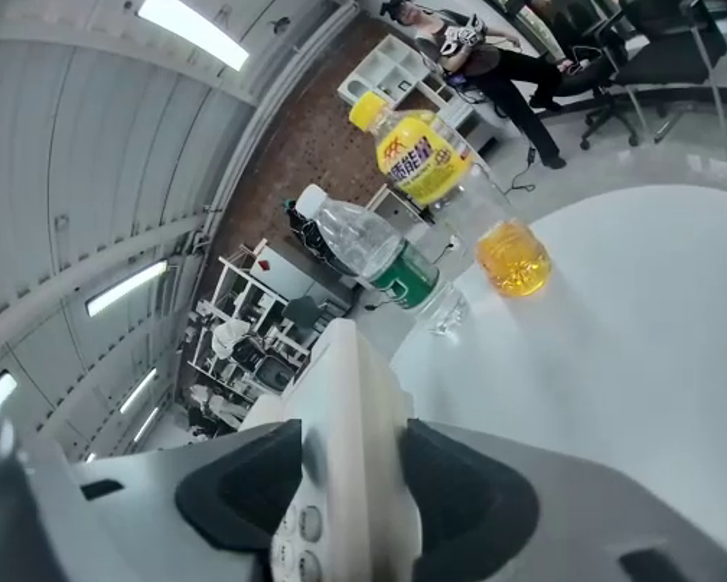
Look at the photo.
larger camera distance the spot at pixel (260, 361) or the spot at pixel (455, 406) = spot at pixel (260, 361)
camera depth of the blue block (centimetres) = Not visible.
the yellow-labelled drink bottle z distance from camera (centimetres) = 15
